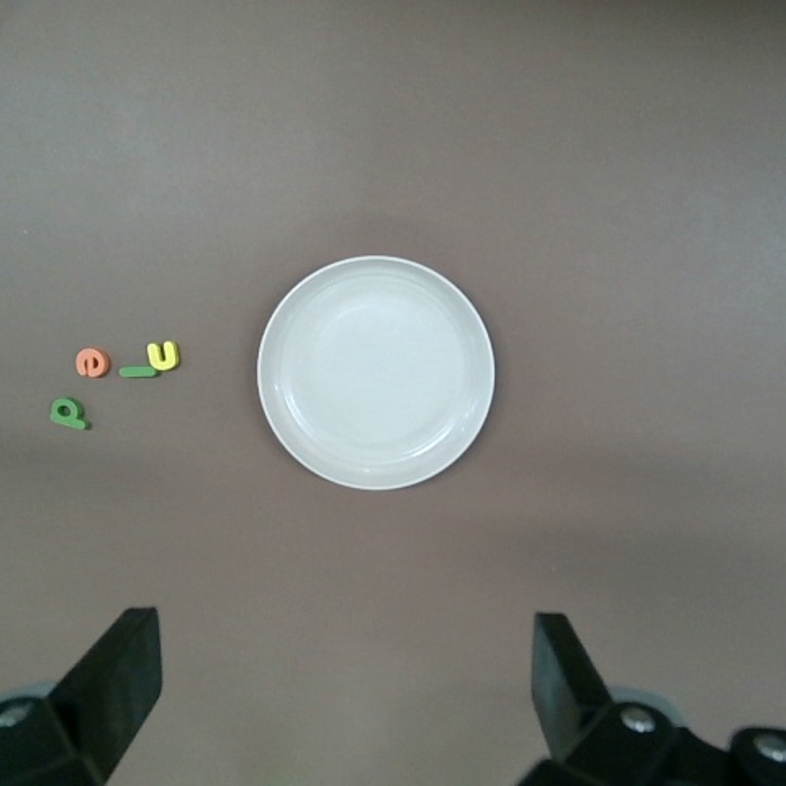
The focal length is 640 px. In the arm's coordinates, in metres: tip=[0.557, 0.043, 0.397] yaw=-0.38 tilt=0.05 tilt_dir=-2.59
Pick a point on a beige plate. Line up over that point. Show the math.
Beige plate: pixel (374, 372)
Spot straight below the gripper: (389, 394)
Offset right in the image: about -0.013 m
Offset up in the image: about 0.020 m
Image right, in the arm's axes = (cos(yaw), sin(yaw)) = (cos(-0.38), sin(-0.38)) = (0.929, -0.371)
Image up, in the arm's axes = (-sin(yaw), cos(yaw)) = (0.371, 0.929)
Move = offset right * image right + offset up * image up = -0.013 * (0.929, -0.371) + 0.020 * (0.371, 0.929) = (-0.005, 0.023) m
Goal = tip + move = (0.557, 0.043) + (-0.005, 0.023) = (0.552, 0.066) m
Distance to move = sqrt((-0.005)^2 + 0.023^2) = 0.024 m
Already lined up (within 0.02 m)? 0.024 >= 0.02, so no
